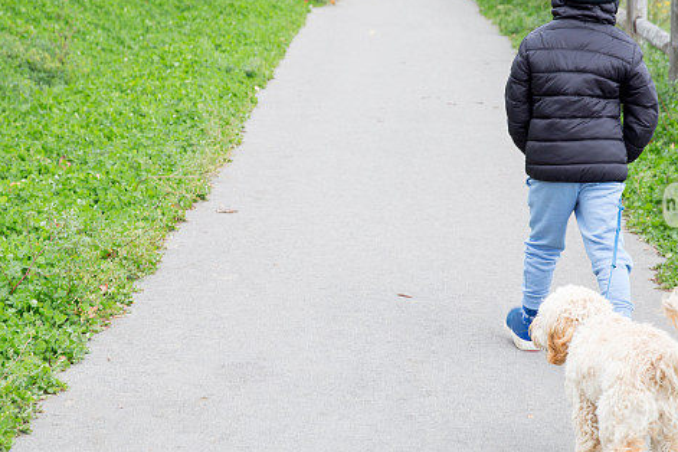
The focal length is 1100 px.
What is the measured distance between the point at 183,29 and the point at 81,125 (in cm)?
510

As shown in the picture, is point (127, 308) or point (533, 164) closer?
point (533, 164)

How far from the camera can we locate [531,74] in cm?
518

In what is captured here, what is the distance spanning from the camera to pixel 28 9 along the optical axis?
1258cm

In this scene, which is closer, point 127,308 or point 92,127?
point 127,308

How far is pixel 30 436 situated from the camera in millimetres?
4755

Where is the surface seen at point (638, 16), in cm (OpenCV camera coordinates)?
(329, -231, 1188)

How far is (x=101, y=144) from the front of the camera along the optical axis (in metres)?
8.97

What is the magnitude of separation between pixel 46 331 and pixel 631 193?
4408mm

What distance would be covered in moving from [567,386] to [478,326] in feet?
6.00

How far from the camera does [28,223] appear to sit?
22.7ft

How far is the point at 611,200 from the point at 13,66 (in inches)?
290

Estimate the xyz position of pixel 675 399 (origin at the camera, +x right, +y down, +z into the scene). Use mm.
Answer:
(1189, 613, 3828)

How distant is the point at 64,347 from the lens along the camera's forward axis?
553 cm

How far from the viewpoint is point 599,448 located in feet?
13.4

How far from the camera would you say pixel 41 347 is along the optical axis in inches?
215

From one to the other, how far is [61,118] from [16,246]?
341cm

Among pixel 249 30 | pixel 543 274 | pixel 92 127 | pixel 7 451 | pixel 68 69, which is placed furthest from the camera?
pixel 249 30

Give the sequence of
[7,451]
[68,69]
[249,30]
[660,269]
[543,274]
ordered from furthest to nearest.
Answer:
[249,30] → [68,69] → [660,269] → [543,274] → [7,451]

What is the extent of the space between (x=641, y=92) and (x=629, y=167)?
3645 mm

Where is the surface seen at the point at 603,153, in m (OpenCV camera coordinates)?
(1.25, -0.34, 5.12)

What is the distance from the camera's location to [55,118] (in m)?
9.67

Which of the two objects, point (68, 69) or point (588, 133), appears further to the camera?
point (68, 69)
